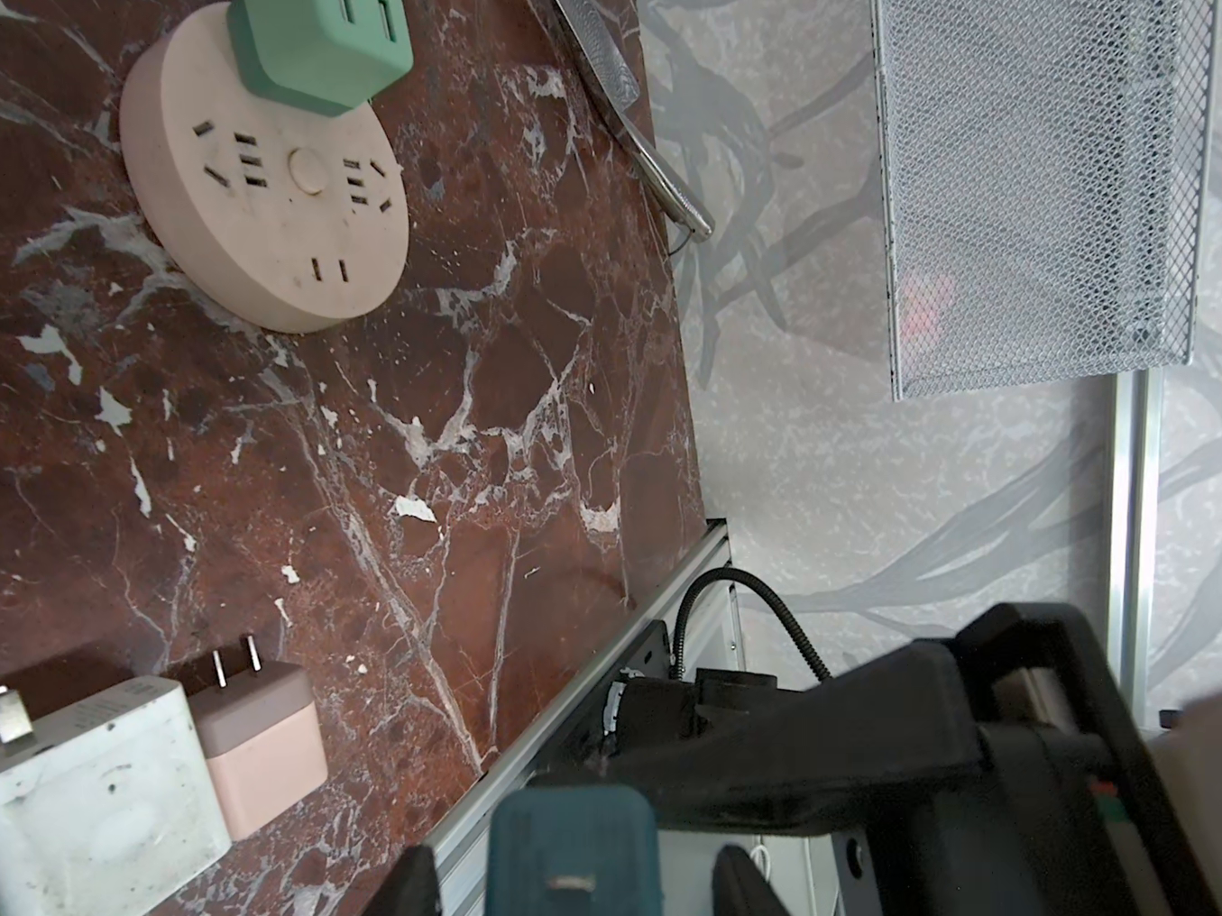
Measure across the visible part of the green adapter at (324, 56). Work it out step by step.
Actual size ~ 5.9 cm
Edges: (235, 56), (412, 56)
Apparent size = 412 - 235 = 177 px
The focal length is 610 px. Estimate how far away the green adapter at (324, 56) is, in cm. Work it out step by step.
Distance from the camera = focal length * actual size / apparent size = 610 * 5.9 / 177 = 20.3 cm
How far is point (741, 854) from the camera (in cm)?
8.9
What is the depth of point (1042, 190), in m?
0.469
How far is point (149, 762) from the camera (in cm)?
18.1
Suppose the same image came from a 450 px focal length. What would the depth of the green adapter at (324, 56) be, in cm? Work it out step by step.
Distance from the camera = focal length * actual size / apparent size = 450 * 5.9 / 177 = 15.0 cm
